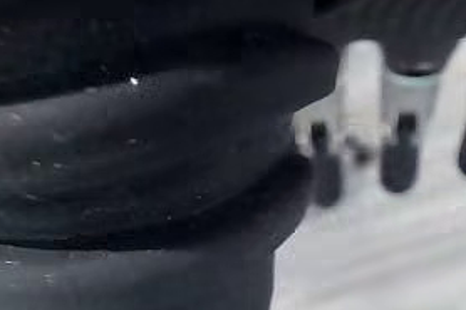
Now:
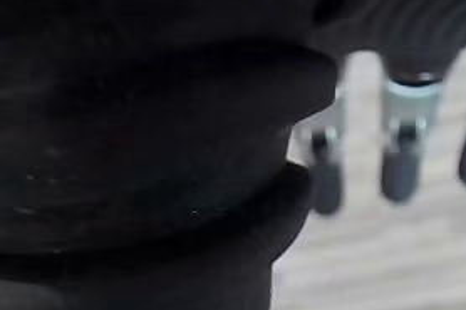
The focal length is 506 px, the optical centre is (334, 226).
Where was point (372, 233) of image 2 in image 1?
out of view
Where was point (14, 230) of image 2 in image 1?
on the gripper
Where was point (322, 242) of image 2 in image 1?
out of view
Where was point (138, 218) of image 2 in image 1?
on the gripper
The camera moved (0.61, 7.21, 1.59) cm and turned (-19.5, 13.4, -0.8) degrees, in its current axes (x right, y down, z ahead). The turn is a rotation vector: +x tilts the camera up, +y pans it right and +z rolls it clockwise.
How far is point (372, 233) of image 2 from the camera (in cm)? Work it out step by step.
Same point in image 1: out of view, so can't triangulate
Depth ≈ 66.0 cm
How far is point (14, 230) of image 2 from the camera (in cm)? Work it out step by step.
Same point in image 1: it moves with the camera, so can't triangulate
Depth ≈ 6.5 cm
